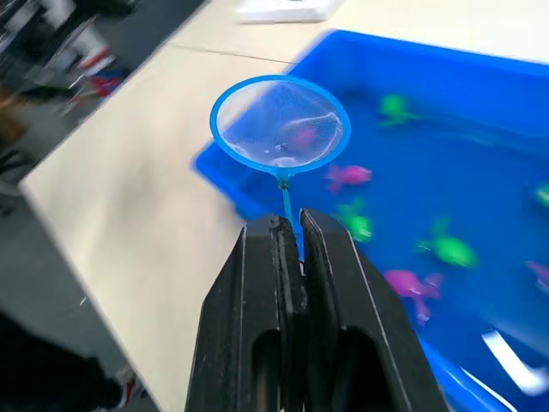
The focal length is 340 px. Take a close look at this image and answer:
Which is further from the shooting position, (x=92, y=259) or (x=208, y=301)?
(x=92, y=259)

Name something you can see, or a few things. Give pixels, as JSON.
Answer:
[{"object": "net", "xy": [281, 126]}]

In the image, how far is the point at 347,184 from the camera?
0.962ft

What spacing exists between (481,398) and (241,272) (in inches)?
5.70

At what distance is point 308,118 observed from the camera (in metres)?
0.190

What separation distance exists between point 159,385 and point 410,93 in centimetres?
34.4

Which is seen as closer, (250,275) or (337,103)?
(250,275)

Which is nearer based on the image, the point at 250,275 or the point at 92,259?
the point at 250,275

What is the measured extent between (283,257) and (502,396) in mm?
193

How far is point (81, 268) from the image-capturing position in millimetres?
436

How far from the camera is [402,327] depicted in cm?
5.9

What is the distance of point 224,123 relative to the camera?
187mm

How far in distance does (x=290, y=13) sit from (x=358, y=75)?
296 millimetres

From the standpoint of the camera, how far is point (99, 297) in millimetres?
388

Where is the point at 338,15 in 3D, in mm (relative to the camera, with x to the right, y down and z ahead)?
(97, -288, 508)

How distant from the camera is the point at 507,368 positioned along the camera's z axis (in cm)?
18.8

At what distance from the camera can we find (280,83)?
0.644ft

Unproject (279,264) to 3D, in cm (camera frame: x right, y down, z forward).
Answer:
(0.1, 1.2, 6.8)
